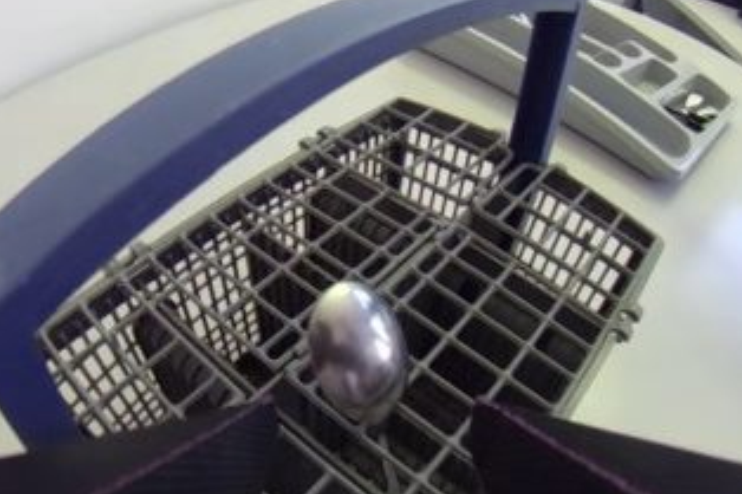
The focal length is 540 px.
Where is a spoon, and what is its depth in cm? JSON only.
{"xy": [358, 351], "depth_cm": 12.7}
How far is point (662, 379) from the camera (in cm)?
30.1
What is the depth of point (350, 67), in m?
0.09
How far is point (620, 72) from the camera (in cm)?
49.4
